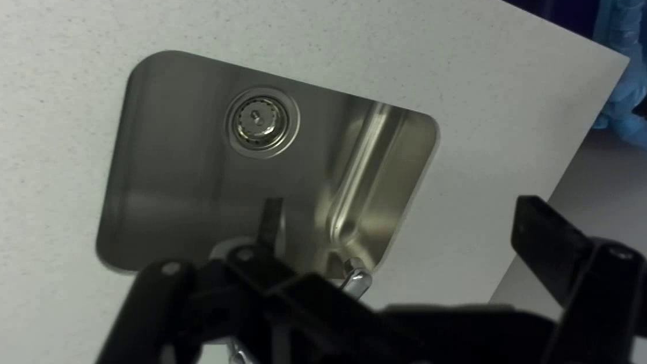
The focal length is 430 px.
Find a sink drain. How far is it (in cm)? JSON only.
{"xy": [263, 110], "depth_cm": 63.8}
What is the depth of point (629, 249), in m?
0.117
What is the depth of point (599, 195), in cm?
91.4
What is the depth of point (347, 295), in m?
0.091
